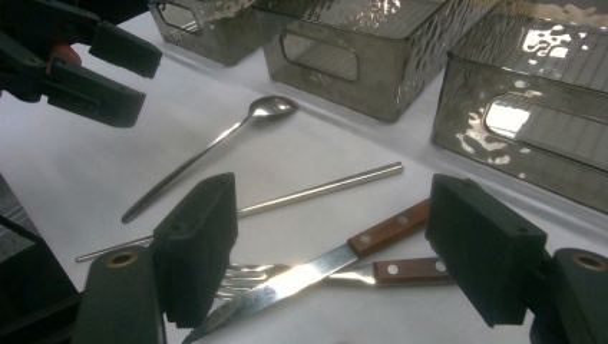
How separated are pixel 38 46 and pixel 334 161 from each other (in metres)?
0.209

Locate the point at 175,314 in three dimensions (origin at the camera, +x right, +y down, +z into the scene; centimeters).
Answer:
(-2.9, 3.2, 7.0)

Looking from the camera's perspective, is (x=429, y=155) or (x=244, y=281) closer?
(x=244, y=281)

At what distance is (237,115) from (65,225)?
6.57 inches

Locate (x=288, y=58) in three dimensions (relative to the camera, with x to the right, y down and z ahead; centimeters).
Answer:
(-1.3, -10.9, 29.5)

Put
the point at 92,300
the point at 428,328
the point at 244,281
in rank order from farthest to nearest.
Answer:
1. the point at 244,281
2. the point at 428,328
3. the point at 92,300

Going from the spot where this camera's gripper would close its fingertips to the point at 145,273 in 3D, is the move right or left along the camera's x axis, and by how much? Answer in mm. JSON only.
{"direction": "left", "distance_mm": 39}

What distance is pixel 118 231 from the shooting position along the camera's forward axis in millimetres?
228

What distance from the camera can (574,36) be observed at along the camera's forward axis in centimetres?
32.5

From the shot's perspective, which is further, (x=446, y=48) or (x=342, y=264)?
(x=446, y=48)

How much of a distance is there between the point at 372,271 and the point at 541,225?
0.112 meters

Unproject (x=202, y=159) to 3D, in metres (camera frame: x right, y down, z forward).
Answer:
(-0.086, -0.012, 0.269)

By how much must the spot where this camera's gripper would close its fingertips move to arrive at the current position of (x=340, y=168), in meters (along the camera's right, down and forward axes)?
(0.021, -0.012, 0.131)

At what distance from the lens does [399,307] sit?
17.2 cm

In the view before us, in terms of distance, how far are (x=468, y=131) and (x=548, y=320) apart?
17.8 cm

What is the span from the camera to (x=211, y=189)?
8.7 centimetres

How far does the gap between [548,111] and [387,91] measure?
134mm

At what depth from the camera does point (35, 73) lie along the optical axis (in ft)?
0.479

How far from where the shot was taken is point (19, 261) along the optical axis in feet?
1.082

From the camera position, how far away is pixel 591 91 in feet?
0.512

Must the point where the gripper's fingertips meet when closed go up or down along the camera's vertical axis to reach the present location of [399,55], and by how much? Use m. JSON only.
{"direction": "up", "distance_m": 0.092}

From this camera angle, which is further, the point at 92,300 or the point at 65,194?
the point at 65,194

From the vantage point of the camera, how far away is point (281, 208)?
0.226 meters

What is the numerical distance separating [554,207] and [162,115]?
339mm

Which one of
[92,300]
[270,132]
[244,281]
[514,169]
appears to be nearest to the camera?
[92,300]

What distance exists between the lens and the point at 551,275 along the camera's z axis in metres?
0.064

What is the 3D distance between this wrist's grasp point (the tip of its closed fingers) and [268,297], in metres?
0.094
